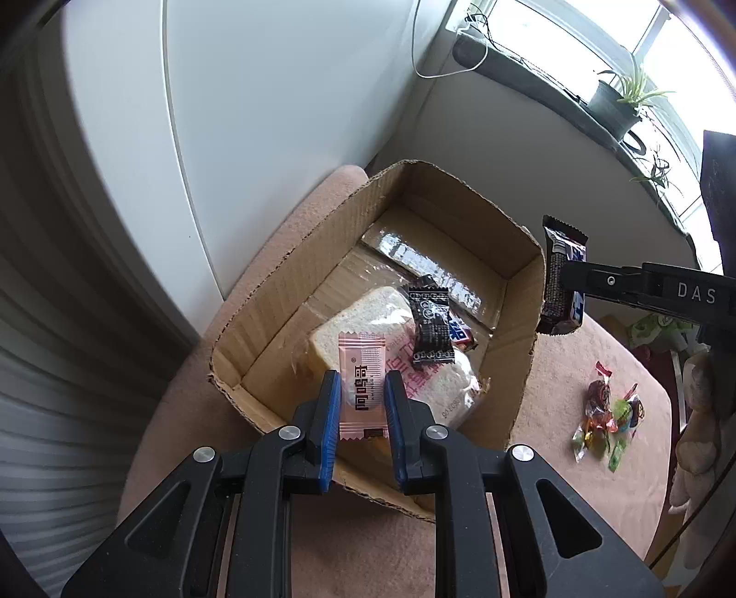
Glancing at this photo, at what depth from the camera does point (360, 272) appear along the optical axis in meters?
0.241

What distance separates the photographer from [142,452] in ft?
0.470

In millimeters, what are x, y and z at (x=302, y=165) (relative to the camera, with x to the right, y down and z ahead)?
(-56, -133, 239)

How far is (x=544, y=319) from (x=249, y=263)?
9.25 inches

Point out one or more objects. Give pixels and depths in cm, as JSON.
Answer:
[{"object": "small black sachet", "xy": [430, 326], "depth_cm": 17.2}, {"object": "white appliance", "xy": [253, 115], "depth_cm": 12.8}, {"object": "brown chocolate bar", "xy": [460, 338], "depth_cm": 21.2}, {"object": "wrapped bread slice", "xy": [368, 322], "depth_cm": 18.4}, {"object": "open cardboard box", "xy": [294, 271], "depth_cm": 17.5}, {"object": "pink sachet", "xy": [361, 384], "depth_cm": 11.8}]

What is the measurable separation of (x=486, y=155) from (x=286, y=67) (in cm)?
60.7

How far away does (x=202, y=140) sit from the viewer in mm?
104

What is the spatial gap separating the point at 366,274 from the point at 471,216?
12.6 centimetres

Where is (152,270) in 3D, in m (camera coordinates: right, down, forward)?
(-0.098, -0.017, 0.105)

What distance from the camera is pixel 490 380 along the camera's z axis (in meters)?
0.201

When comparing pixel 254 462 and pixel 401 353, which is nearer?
pixel 254 462

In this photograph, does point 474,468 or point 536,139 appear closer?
point 474,468

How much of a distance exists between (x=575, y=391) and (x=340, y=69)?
41.4cm

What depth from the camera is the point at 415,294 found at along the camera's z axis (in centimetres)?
18.3

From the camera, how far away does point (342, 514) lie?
15.6 centimetres

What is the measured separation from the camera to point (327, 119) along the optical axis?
22.8 centimetres

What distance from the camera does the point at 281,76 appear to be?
0.126 meters

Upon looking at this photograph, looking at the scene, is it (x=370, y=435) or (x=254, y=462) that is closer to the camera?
(x=254, y=462)
